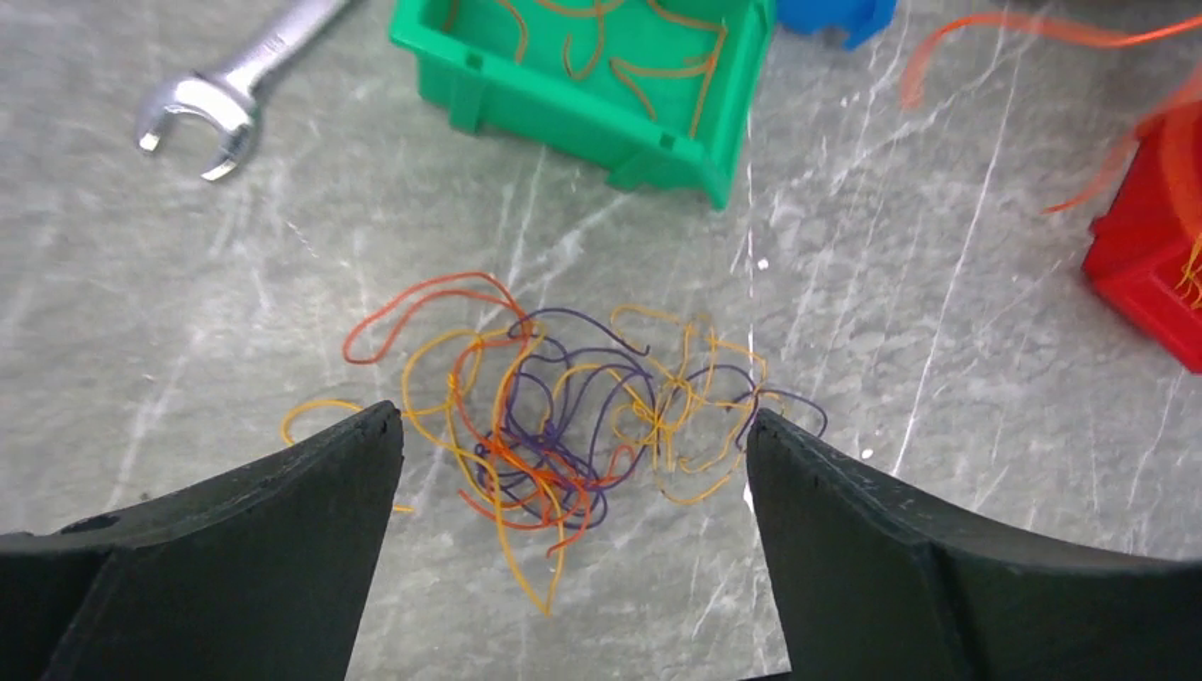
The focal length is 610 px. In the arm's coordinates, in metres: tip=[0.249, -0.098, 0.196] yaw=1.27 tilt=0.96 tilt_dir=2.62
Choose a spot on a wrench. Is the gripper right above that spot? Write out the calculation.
Wrench: at (234, 100)
Going straight down, the gripper lands at: (483, 389)
Offset right in the picture ≈ -0.122 m
Offset up in the picture ≈ 0.137 m
Picture right, in the arm's axes = (cos(yaw), sin(yaw)) = (cos(1.27), sin(1.27)) = (0.296, 0.955)
Picture up, in the arm's axes = (-sin(yaw), cos(yaw)) = (-0.955, 0.296)
Move = offset right · picture right + offset up · picture up = -0.122 · (0.296, 0.955) + 0.137 · (-0.955, 0.296) = (-0.167, -0.076) m
Goal = tip + move = (0.249, -0.098) + (-0.167, -0.076) = (0.082, -0.174) m
Distance to move = √((-0.167)² + (-0.076)²) = 0.183 m
Lined up (within 0.02 m)? 0.183 ≥ 0.02, so no
